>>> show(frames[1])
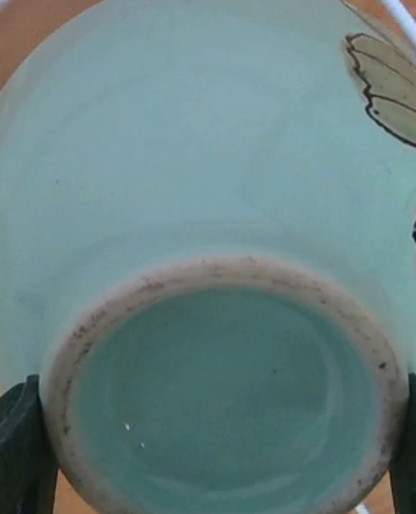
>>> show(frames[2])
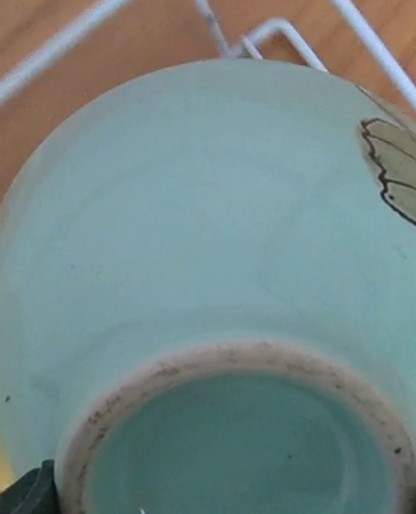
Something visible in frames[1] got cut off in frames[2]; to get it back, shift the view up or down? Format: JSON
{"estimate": "down"}
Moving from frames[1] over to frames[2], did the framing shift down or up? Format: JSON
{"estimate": "up"}
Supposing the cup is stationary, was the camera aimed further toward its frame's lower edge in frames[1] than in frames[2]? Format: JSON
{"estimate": "yes"}
